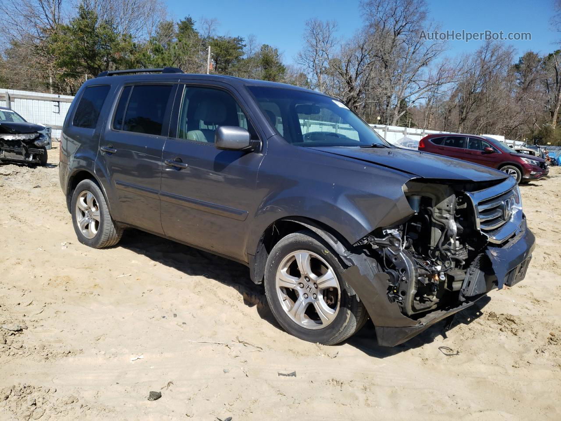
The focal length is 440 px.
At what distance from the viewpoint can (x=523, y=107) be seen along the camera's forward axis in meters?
49.1

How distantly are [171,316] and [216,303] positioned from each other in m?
0.45

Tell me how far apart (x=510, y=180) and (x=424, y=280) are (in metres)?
1.56

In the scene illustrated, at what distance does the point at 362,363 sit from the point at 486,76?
161ft

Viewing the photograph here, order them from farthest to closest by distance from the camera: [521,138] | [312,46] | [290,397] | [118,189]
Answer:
1. [521,138]
2. [312,46]
3. [118,189]
4. [290,397]

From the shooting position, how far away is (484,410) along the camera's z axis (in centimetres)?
273

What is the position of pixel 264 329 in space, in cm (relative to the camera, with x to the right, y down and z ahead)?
(-14, 98, 361)

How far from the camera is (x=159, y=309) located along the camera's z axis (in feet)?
12.6

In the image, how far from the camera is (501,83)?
4597 centimetres

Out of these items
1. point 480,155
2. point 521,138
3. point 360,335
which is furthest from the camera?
point 521,138

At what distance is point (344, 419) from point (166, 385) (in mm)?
1112

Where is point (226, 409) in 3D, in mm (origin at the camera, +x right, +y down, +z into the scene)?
(-314, 1163, 2566)

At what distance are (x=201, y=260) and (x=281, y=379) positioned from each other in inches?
98.0

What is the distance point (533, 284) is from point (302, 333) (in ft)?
10.5

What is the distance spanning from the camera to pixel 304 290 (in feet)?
10.8

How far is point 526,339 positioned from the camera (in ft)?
12.1

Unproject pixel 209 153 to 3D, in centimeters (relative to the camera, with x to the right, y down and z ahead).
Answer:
(-61, -49, 379)

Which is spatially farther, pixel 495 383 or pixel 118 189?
pixel 118 189

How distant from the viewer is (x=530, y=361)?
333cm

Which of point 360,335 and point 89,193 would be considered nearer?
point 360,335

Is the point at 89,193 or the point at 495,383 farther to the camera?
the point at 89,193

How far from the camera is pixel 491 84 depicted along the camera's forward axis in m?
45.8

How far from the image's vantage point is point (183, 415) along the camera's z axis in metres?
2.49
